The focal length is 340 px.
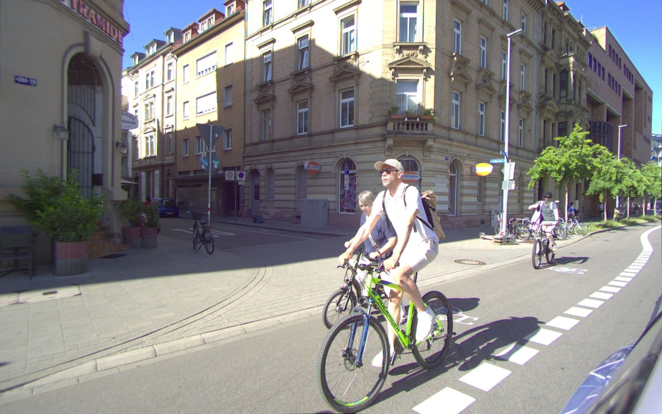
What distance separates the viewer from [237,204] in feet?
87.1

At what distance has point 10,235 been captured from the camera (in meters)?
7.05

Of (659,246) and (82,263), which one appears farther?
(659,246)

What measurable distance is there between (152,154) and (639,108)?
72770 mm

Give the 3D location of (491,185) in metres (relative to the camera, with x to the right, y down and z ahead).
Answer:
(10.16, -1.05, 21.11)

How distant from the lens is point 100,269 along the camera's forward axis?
7068mm

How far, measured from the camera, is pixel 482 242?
13.1 meters

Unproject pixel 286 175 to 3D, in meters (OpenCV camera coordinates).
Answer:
(-2.61, -1.72, 22.02)

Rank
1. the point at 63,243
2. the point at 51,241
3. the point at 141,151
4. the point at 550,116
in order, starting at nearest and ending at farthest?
1. the point at 63,243
2. the point at 51,241
3. the point at 550,116
4. the point at 141,151

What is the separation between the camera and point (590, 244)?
518 inches

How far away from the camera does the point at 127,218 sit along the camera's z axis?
1018 cm

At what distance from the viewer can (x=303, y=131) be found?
21335 mm

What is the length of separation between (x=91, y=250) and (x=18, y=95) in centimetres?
358

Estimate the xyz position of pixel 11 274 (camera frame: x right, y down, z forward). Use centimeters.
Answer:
(-589, 129, 640)

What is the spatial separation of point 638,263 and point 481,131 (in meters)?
13.2

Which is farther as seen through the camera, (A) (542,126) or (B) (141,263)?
(A) (542,126)

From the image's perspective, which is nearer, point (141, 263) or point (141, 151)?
point (141, 263)

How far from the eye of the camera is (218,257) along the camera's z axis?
8949 millimetres

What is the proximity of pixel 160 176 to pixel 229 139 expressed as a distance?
11.6 metres

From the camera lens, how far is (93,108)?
9602 millimetres

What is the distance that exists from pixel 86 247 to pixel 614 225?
31238mm

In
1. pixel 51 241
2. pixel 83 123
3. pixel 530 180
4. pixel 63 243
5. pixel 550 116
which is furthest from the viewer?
pixel 550 116

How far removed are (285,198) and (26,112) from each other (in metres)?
15.3
